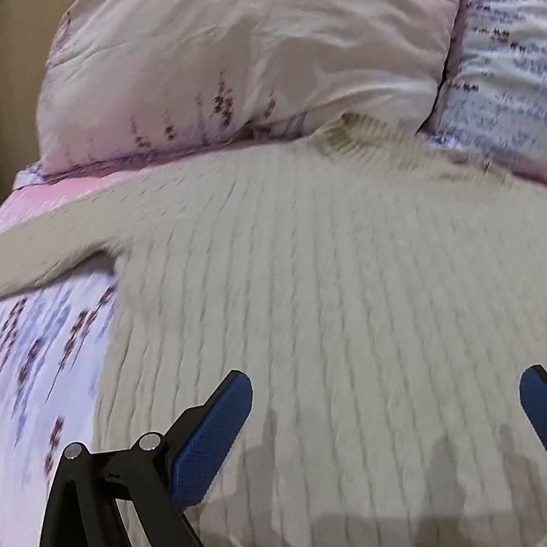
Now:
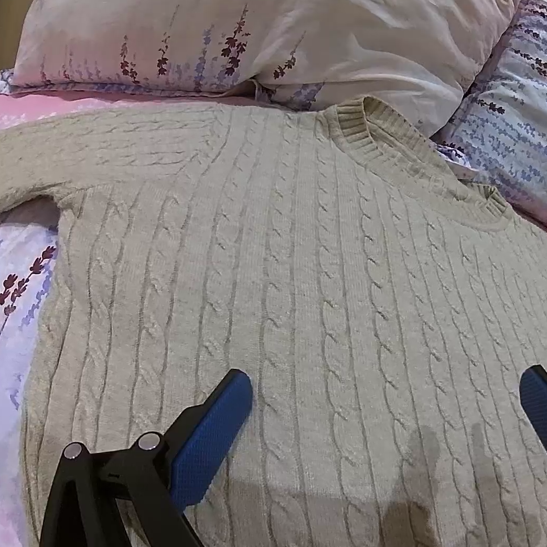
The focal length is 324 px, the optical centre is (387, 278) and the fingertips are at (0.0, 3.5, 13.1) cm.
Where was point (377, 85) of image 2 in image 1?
[351, 100]
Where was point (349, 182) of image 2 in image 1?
[343, 190]
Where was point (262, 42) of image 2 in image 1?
[244, 93]
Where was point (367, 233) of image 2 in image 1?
[362, 230]
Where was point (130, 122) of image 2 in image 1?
[157, 182]
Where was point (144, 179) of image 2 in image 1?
[175, 221]
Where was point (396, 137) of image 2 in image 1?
[381, 140]
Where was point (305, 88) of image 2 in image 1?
[293, 120]
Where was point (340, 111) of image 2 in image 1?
[325, 132]
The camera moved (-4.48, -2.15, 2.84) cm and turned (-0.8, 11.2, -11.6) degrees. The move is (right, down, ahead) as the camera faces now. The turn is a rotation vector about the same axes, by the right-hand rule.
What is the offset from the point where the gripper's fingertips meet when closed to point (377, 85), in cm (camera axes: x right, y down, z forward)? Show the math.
Same point in image 1: (351, 100)
Lens distortion: noticeable, but triangulation still works here
With the camera's turn undone = (351, 100) rotated by (0.8, -11.2, 11.6) degrees = (324, 78)
Shift in x = 324 − 377 = -53 px
Pixels from centre = 324 − 387 = -63 px
Depth = (focal length × move right − pixels from centre × move ahead) / shift = (324 × (-4.48) − (-63) × 2.84) / (-53) = (-1451.52 − (-178.92)) / (-53) = -1272.6 / (-53) = 24.0 cm
Right of the camera ≈ -0.8 cm
Down from the camera ≈ -16.4 cm
Offset = (right, down, depth) − fingertips = (-0.8, -16.4, 24.0) − (0.0, 3.5, 13.1) = (-0.8, -19.9, 10.9) cm
Would closing now pinch that exact spot? no
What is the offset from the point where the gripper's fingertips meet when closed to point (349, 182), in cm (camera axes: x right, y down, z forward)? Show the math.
Same point in image 1: (343, 190)
Lens distortion: small
With the camera's turn undone = (343, 190) rotated by (0.8, -11.2, 11.6) degrees = (296, 167)
Shift in x = 296 − 349 = -53 px
Pixels from centre = 296 − 387 = -91 px
Depth = (focal length × move right − pixels from centre × move ahead) / shift = (324 × (-4.48) − (-91) × 2.84) / (-53) = (-1451.52 − (-258.44)) / (-53) = -1193.08 / (-53) = 22.5 cm
Right of the camera ≈ -2.7 cm
Down from the camera ≈ -6.9 cm
Offset = (right, down, depth) − fingertips = (-2.7, -6.9, 22.5) − (0.0, 3.5, 13.1) = (-2.7, -10.4, 9.4) cm
Would closing now pinch that exact spot? no
